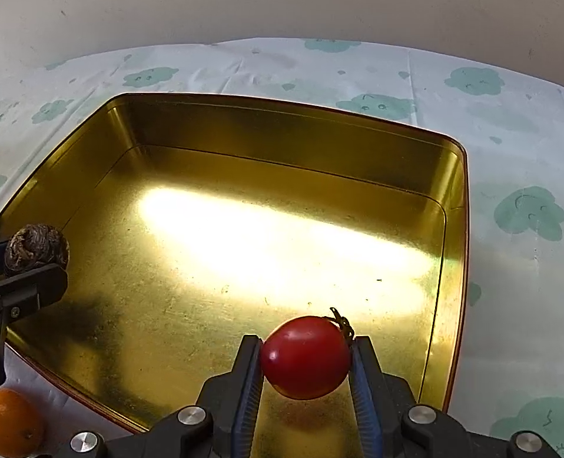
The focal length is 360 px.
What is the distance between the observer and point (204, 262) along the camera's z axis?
0.193 metres

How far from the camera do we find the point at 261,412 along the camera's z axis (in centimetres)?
14.0

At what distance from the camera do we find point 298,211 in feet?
0.688

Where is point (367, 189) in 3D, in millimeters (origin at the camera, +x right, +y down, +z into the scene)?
(52, -24, 216)

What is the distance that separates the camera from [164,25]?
0.510m

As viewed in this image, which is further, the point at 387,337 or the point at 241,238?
the point at 241,238

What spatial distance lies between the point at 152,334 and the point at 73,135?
14.6 centimetres

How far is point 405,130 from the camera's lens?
0.594 feet

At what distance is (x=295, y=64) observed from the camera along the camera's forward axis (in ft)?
1.100

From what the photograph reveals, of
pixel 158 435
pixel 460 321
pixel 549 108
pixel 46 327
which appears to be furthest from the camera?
pixel 549 108

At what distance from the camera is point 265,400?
143 mm

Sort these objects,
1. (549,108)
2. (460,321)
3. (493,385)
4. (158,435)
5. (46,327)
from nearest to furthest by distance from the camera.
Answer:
(158,435) < (460,321) < (493,385) < (46,327) < (549,108)

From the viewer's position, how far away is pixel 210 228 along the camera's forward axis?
20.8 centimetres

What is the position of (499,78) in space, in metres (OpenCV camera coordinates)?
(0.226, -0.165, 0.310)

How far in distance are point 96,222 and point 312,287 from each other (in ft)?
0.490

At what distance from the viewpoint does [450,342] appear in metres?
0.109

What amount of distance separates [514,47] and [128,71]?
0.517 meters

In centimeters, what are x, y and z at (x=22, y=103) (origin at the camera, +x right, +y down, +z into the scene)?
(-35.8, -17.8, 38.3)

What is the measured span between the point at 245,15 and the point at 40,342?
501 mm

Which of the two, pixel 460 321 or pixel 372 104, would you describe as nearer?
pixel 460 321

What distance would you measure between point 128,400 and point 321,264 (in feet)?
0.390

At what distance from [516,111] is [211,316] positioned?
0.316 meters

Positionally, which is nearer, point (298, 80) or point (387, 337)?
point (387, 337)
